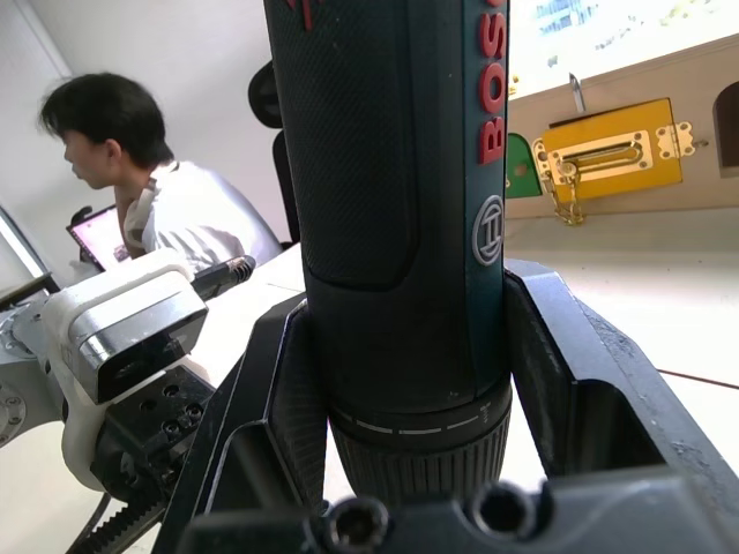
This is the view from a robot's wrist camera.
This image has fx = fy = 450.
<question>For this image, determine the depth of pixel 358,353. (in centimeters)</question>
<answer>7.6 centimeters</answer>
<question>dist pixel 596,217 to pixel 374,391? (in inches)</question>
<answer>16.2 inches</answer>
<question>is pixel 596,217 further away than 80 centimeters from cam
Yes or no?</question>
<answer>no</answer>
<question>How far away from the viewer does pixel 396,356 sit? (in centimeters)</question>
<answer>7.4 centimeters</answer>
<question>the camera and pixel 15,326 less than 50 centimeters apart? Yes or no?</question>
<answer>yes</answer>
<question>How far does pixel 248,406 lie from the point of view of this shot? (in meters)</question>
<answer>0.063 meters</answer>
